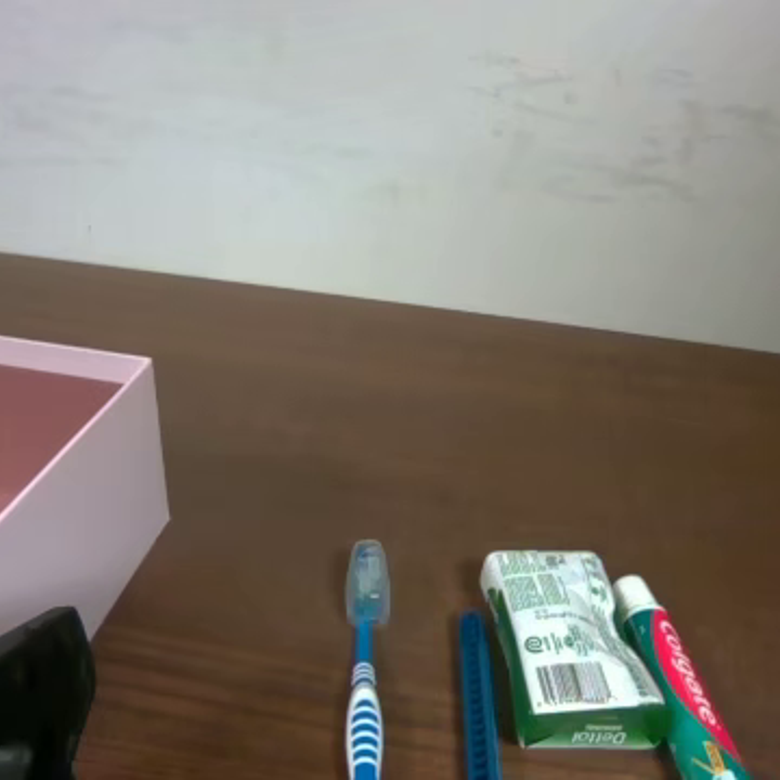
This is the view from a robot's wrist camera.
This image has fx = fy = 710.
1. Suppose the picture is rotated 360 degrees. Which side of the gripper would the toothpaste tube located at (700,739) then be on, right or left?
right
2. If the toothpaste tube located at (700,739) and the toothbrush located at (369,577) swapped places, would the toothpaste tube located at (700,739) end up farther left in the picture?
yes
